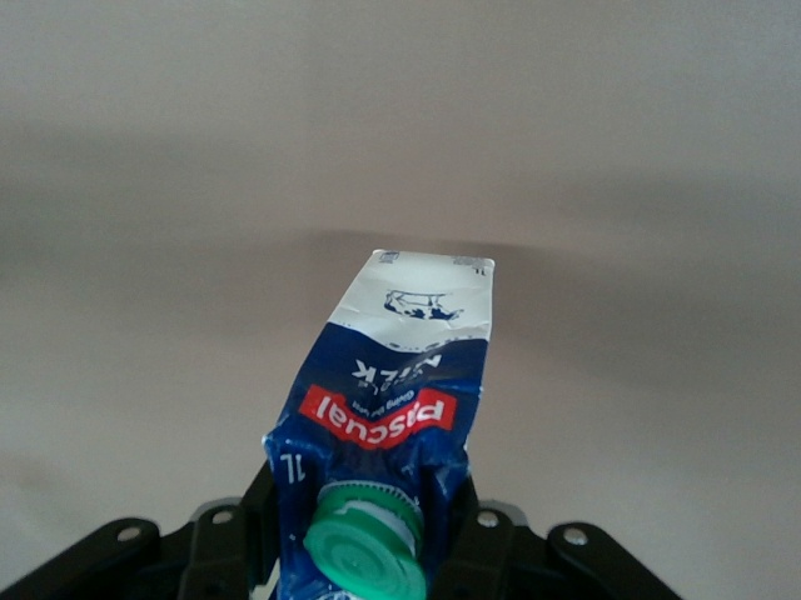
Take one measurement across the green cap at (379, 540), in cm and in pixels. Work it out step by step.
Actual span: about 2.8 cm
Endpoints: (304, 540), (421, 540)
Apparent span = 421 - 304 = 117 px
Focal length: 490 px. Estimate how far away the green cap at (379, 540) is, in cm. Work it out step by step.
Distance = focal length * actual span / apparent span = 490 * 2.8 / 117 = 11.7 cm
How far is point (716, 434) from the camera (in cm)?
45.2
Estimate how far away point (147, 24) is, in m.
0.344
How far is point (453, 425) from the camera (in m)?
0.127
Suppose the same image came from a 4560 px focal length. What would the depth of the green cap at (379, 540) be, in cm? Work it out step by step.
Distance = focal length * actual span / apparent span = 4560 * 2.8 / 117 = 109.1 cm
